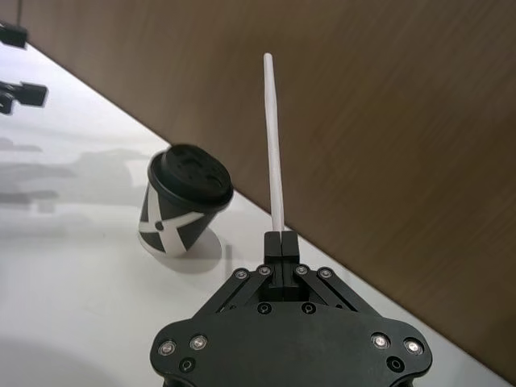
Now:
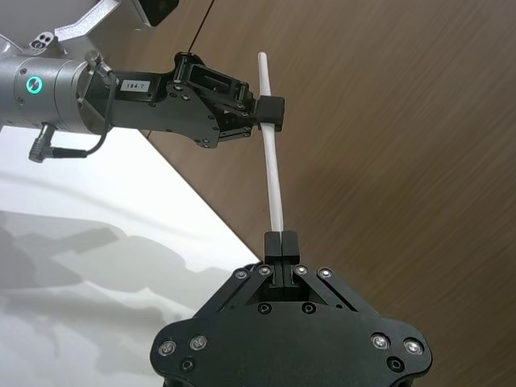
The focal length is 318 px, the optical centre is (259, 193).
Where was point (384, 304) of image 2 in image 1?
[321, 174]
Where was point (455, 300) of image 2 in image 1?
[390, 154]
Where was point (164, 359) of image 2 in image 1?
on the gripper
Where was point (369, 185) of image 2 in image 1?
[291, 40]
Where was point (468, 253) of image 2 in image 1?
[401, 100]
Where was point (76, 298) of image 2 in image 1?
out of view
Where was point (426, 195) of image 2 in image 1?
[354, 41]
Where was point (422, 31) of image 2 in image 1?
out of view
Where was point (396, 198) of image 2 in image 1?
[322, 51]
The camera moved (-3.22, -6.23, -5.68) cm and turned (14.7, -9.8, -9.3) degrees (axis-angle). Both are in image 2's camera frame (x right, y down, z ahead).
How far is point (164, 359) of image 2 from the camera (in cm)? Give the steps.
Same point in image 1: it moves with the camera, so can't triangulate
Depth ≈ 10.0 cm
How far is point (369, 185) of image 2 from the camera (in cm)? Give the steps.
Same point in image 1: (291, 40)
Lens distortion: small
With the camera's turn undone = (291, 40) rotated by (-14.7, 9.8, 9.3) degrees = (360, 138)
Parallax in y = 138 − 185 = -47 px
Pixels from centre = 138 − 193 = -55 px
Depth = (focal length × move down − pixels from centre × move ahead) / parallax = (318 × (-6.23) − (-55) × (-5.68)) / (-47) = (-1981.14 − 312.4) / (-47) = -2293.54 / (-47) = 48.8 cm
